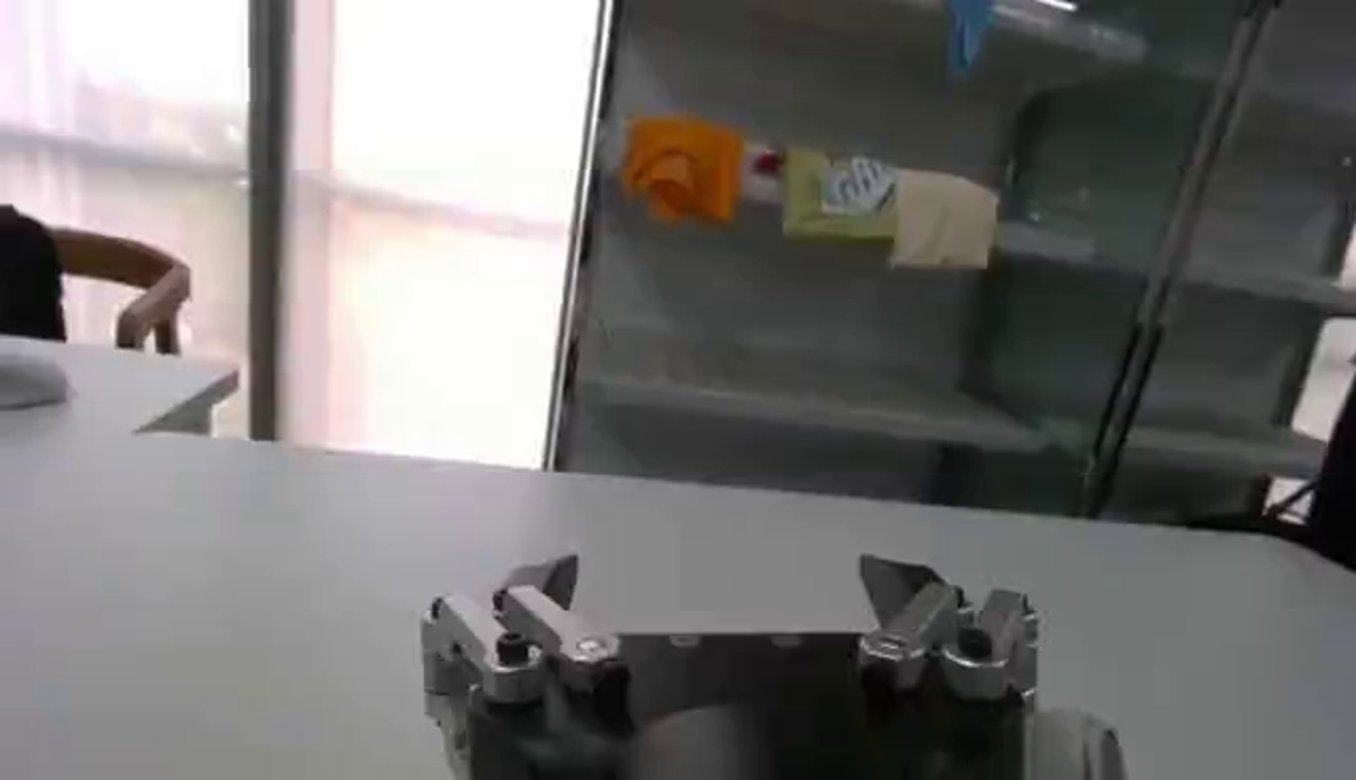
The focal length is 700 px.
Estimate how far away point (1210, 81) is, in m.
1.10
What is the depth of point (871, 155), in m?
1.54
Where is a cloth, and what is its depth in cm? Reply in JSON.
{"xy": [685, 153], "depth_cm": 107.5}
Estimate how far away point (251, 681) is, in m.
0.34
